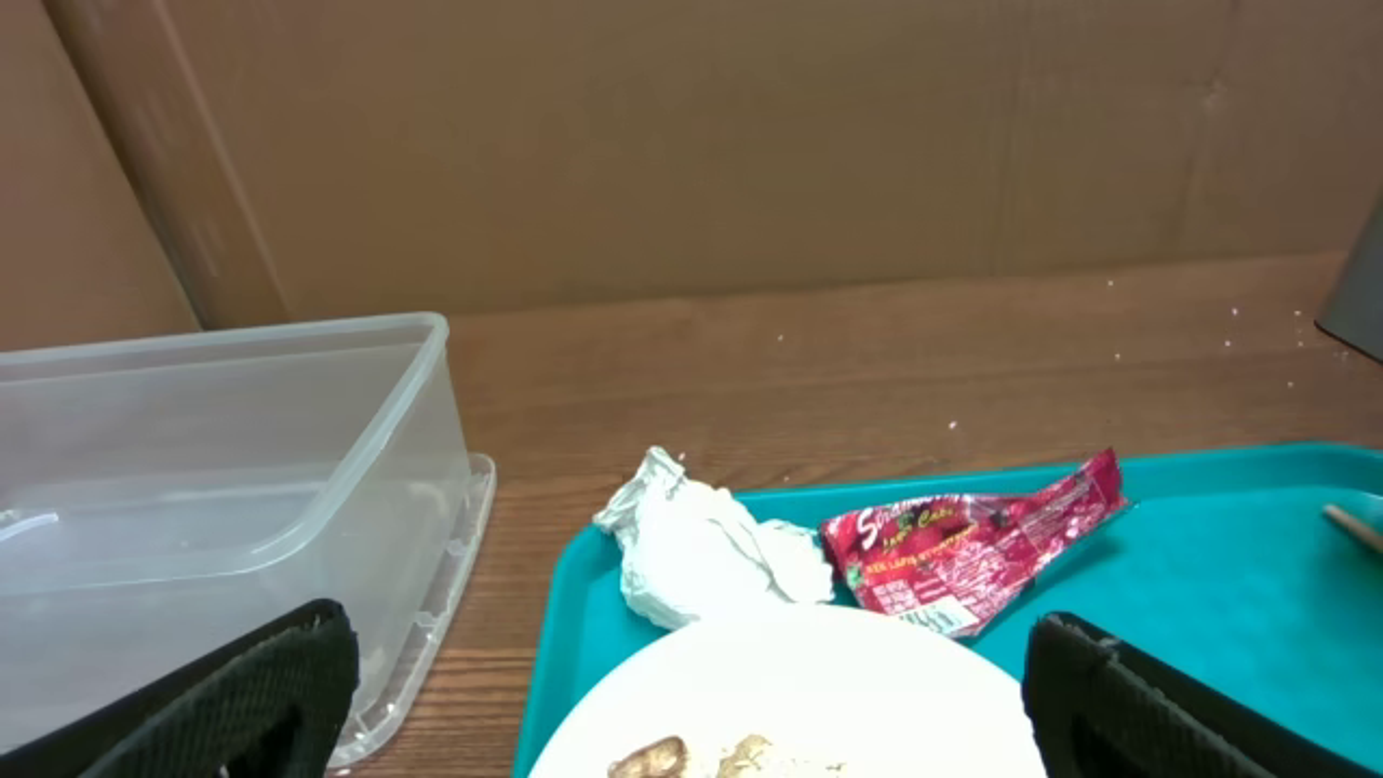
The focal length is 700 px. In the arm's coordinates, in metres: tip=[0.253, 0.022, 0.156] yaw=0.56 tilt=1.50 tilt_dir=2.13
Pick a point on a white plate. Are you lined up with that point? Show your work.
White plate: at (843, 681)
Where the gripper would land if lowered vertically: below the image
Offset right in the image ≈ 0.043 m
Offset up in the image ≈ 0.102 m
Image right, in the arm's axes = (cos(yaw), sin(yaw)) = (cos(0.56), sin(0.56)) = (0.847, 0.531)
Image up, in the arm's axes = (-sin(yaw), cos(yaw)) = (-0.531, 0.847)
Move = offset right * image right + offset up * image up = 0.043 * (0.847, 0.531) + 0.102 * (-0.531, 0.847) = (-0.018, 0.109) m
Goal = tip + move = (0.253, 0.022) + (-0.018, 0.109) = (0.235, 0.131) m
Length of the move = sqrt((-0.018)^2 + 0.109^2) = 0.110 m
Lined up (within 0.02 m)? 0.110 >= 0.02, so no
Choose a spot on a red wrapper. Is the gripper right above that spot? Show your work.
Red wrapper: at (938, 558)
Where the gripper would land if lowered vertically: below the image
Offset right in the image ≈ 0.095 m
Offset up in the image ≈ 0.160 m
Image right, in the arm's axes = (cos(yaw), sin(yaw)) = (cos(0.56), sin(0.56)) = (0.847, 0.531)
Image up, in the arm's axes = (-sin(yaw), cos(yaw)) = (-0.531, 0.847)
Move = offset right * image right + offset up * image up = 0.095 * (0.847, 0.531) + 0.160 * (-0.531, 0.847) = (-0.004, 0.186) m
Goal = tip + move = (0.253, 0.022) + (-0.004, 0.186) = (0.249, 0.208) m
Length of the move = sqrt((-0.004)^2 + 0.186^2) = 0.186 m
Lined up (within 0.02 m)? 0.186 >= 0.02, so no
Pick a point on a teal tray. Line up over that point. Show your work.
Teal tray: at (1217, 575)
Where the gripper would land if lowered vertically: below the image
Offset right in the image ≈ 0.212 m
Offset up in the image ≈ 0.153 m
Image right, in the arm's axes = (cos(yaw), sin(yaw)) = (cos(0.56), sin(0.56)) = (0.847, 0.531)
Image up, in the arm's axes = (-sin(yaw), cos(yaw)) = (-0.531, 0.847)
Move = offset right * image right + offset up * image up = 0.212 * (0.847, 0.531) + 0.153 * (-0.531, 0.847) = (0.098, 0.242) m
Goal = tip + move = (0.253, 0.022) + (0.098, 0.242) = (0.351, 0.264) m
Length of the move = sqrt(0.098^2 + 0.242^2) = 0.261 m
Lined up before the move (within 0.02 m)? 0.261 >= 0.02, so no
